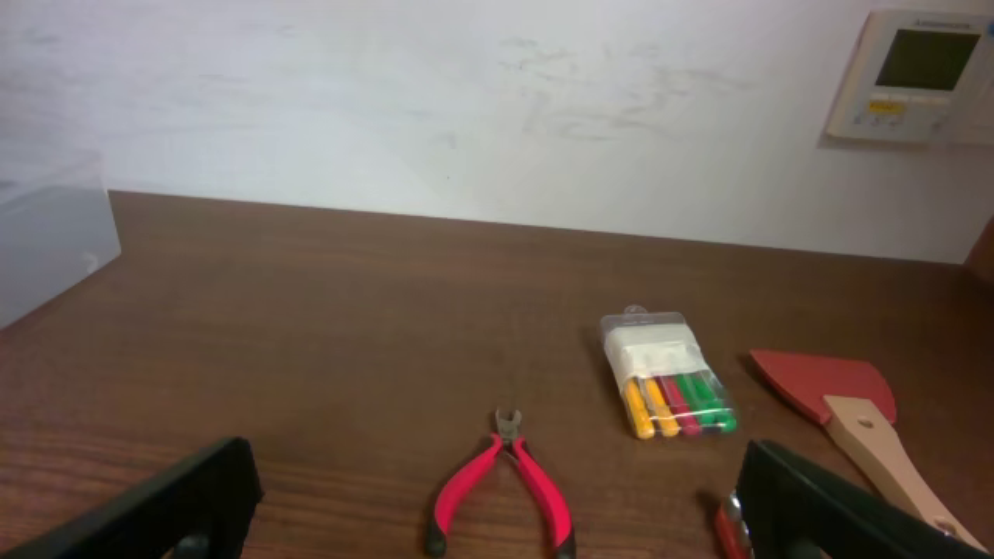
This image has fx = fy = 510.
The forward offset of the pliers from the gripper's fingertips along the tool axis is 6.6 inches.
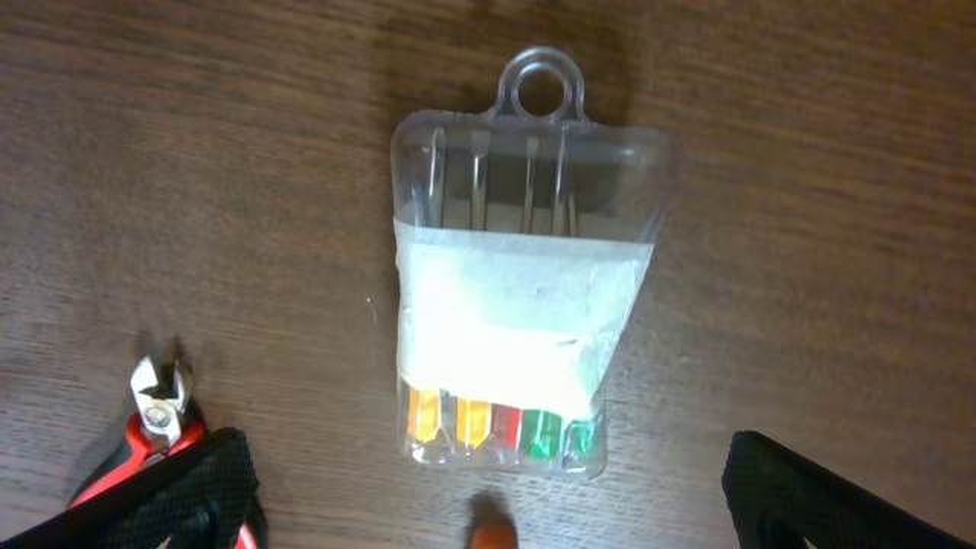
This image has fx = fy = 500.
The forward offset of the pliers from the gripper's fingertips along the tool axis is 2.3 inches.
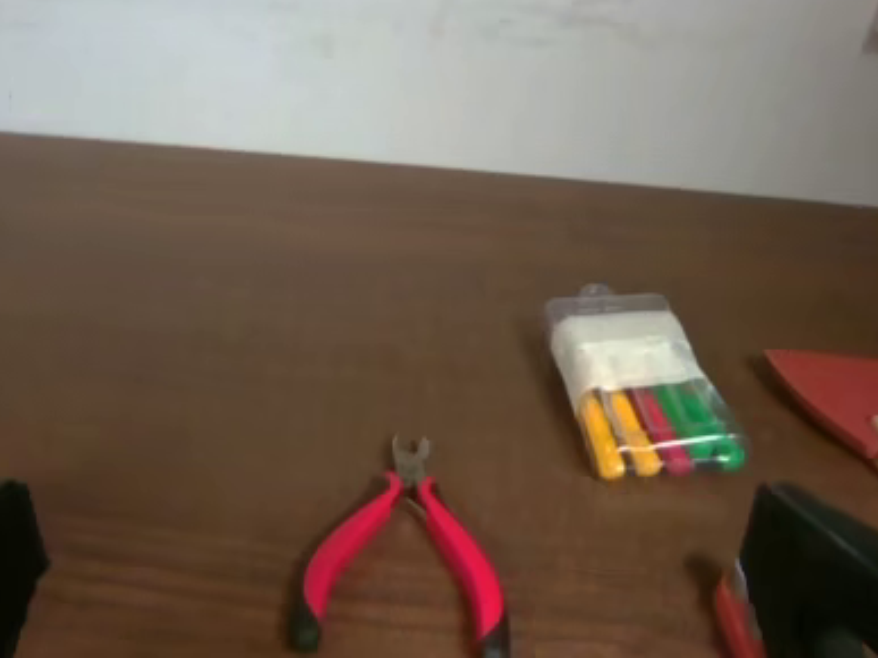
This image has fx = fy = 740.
The forward offset of the pliers near (x=407, y=484) from the gripper's fingertips along the tool axis is 6.6 inches.
